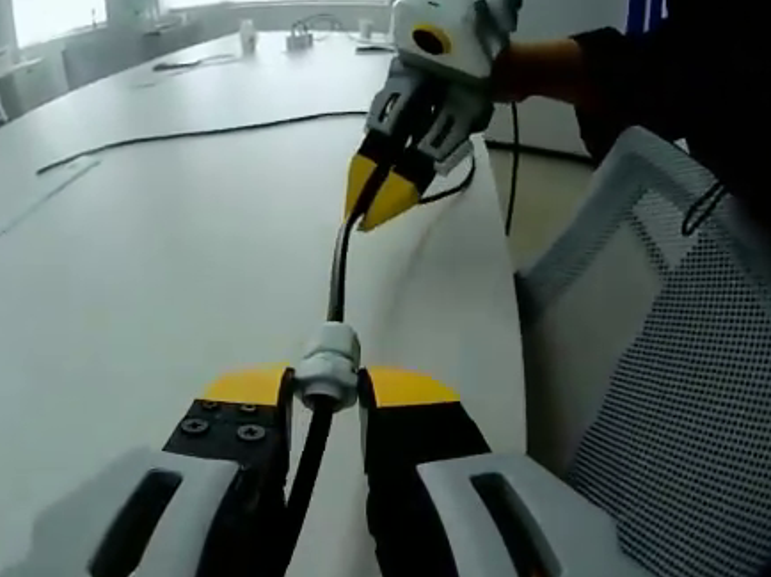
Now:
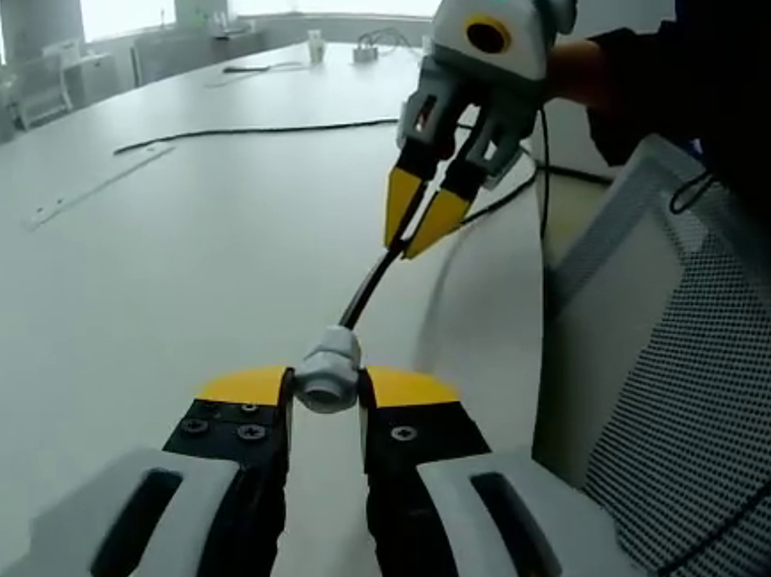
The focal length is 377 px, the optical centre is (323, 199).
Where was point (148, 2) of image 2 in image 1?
[79, 2]
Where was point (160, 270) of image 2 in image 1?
[96, 312]
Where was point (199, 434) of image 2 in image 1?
on the gripper
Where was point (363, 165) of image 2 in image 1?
[307, 163]
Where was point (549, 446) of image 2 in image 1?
hidden
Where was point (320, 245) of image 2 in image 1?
[270, 267]
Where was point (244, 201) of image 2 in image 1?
[180, 218]
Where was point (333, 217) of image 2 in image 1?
[280, 230]
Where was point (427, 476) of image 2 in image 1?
on the gripper
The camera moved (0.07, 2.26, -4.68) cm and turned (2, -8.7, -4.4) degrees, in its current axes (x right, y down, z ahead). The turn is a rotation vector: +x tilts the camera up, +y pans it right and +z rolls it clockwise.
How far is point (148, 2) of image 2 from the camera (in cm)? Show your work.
In image 1: (79, 2)
Lens distortion: too large to triangulate
Depth: about 307.9 cm
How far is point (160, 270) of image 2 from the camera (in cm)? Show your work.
In image 1: (96, 312)
Lens distortion: too large to triangulate
Depth: about 33.8 cm
